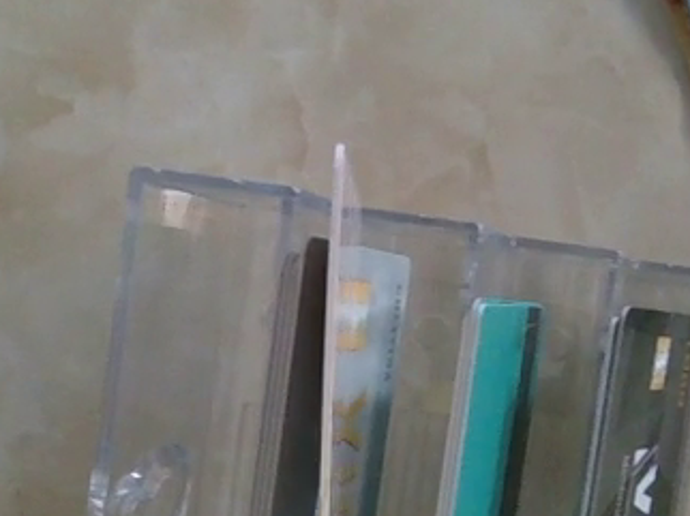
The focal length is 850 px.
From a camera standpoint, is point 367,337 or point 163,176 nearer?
point 367,337

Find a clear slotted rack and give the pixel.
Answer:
(174,339)

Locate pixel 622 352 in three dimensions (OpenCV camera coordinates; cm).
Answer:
(5.2, 1.8, 15.9)

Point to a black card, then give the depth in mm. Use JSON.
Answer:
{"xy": [635, 502], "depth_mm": 174}

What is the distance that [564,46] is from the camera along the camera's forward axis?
20.3cm

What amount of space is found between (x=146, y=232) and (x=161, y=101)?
3.4 centimetres

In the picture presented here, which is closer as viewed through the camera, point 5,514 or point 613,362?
point 613,362

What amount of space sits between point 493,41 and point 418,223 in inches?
1.85

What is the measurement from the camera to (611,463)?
0.545 feet

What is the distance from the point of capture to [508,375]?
6.27 inches

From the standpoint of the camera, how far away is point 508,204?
0.204m

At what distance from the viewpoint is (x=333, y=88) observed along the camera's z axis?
0.211 metres

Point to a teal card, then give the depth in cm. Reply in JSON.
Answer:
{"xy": [500, 425], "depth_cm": 15.8}

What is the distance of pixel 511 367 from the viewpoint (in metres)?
0.160

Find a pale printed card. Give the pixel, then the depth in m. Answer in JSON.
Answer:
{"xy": [376, 343], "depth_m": 0.143}

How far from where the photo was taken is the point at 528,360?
16.7cm

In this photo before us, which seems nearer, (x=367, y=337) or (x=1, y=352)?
(x=367, y=337)

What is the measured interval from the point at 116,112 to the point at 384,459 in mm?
120

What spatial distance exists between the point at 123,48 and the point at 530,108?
104mm

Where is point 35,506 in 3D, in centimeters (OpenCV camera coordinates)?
(-8.3, 6.6, 21.8)

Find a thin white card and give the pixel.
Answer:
[331, 324]

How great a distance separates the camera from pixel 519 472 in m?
0.168
